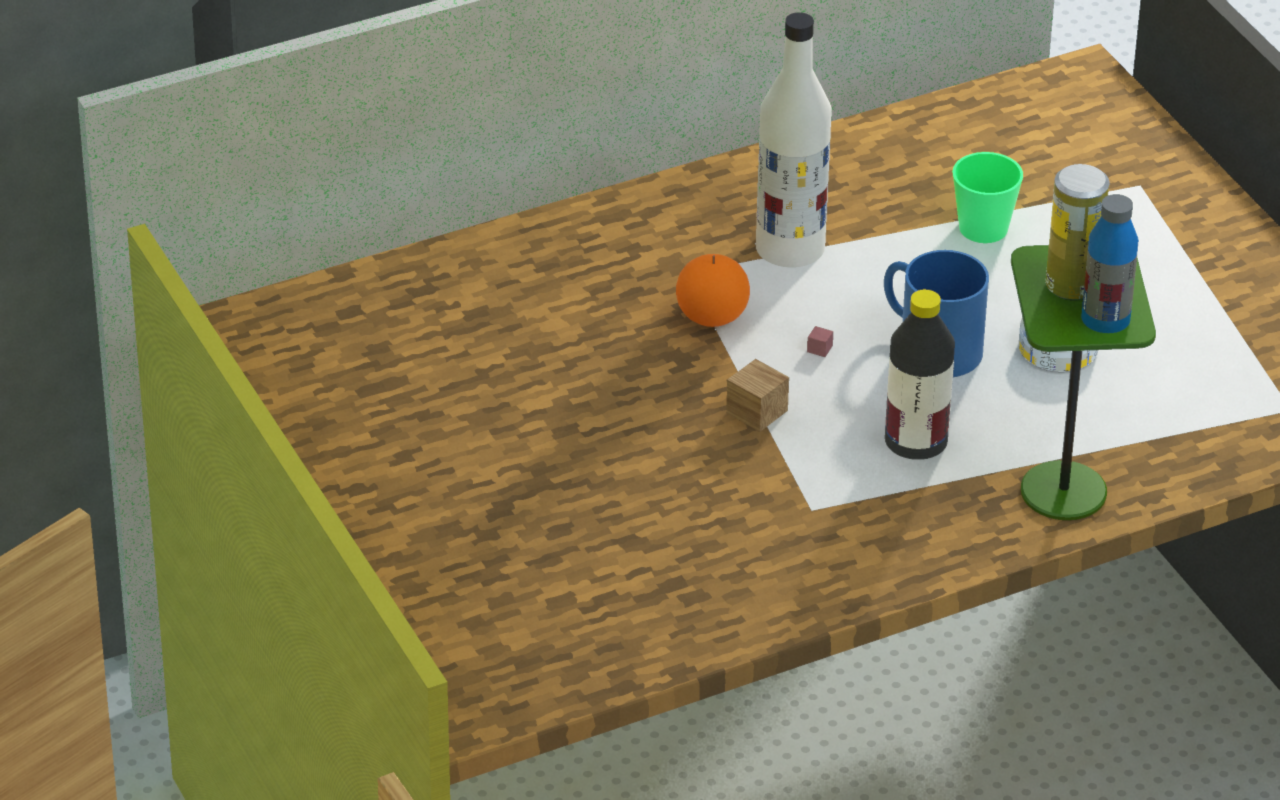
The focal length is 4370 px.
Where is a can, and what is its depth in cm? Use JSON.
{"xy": [1073, 227], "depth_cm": 424.3}
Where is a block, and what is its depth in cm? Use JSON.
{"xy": [757, 395], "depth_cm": 452.5}
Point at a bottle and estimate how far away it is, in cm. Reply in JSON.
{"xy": [1111, 267], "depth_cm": 421.4}
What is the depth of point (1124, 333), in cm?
426.7
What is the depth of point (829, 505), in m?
4.464
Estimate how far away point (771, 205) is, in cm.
471.8
